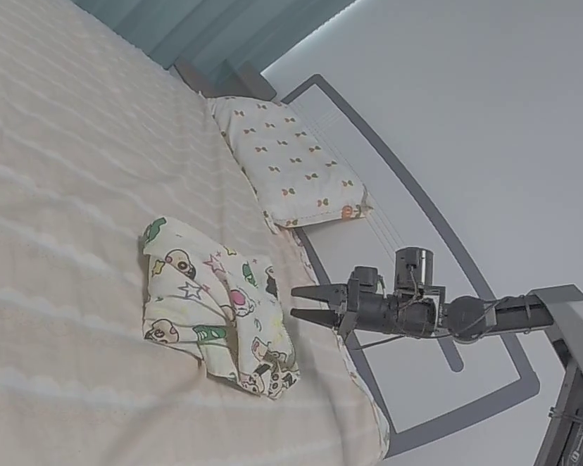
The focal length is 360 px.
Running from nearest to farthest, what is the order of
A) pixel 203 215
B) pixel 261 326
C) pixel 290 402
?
pixel 261 326 < pixel 290 402 < pixel 203 215

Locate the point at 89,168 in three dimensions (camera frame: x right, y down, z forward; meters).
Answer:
(-0.262, -0.099, 0.447)

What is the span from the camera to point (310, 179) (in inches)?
50.24

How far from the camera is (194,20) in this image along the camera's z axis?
160.5cm

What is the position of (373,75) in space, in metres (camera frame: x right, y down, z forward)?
(0.369, -0.666, 1.611)

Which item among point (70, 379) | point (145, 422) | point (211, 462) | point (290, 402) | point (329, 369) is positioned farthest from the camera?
point (329, 369)

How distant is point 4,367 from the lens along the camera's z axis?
0.186 m

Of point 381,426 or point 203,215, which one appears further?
point 381,426

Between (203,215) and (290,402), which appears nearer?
(290,402)

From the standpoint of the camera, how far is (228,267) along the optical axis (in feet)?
1.563

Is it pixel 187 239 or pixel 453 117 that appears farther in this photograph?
pixel 453 117

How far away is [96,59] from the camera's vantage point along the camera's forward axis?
777 mm

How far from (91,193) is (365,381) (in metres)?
0.986

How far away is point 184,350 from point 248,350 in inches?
3.25

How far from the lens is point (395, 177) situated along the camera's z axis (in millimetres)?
1377

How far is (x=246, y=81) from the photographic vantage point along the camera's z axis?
1772 mm

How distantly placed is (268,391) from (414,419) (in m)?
0.721

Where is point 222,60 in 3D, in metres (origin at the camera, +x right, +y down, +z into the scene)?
(-0.301, -0.894, 1.857)

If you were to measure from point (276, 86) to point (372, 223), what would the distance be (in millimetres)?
906

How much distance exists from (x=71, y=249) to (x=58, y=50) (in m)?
0.556

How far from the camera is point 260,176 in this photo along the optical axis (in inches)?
48.16

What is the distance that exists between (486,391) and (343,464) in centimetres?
55.9

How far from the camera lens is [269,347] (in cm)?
48.3
